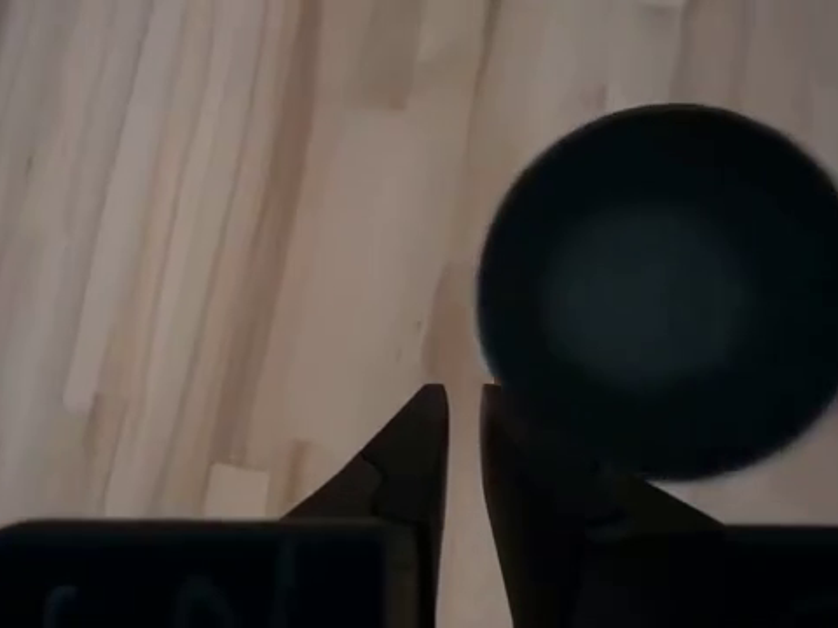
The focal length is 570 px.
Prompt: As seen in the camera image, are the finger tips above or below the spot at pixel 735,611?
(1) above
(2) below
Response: 1

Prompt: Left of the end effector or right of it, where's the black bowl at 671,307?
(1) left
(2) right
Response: 2

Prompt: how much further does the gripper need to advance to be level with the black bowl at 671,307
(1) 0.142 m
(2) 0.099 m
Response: 1

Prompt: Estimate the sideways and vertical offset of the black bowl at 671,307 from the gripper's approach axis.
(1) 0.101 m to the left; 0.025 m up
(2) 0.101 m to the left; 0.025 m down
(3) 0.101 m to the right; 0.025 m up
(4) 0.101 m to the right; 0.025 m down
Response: 4

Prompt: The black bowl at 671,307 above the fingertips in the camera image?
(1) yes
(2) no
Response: 1

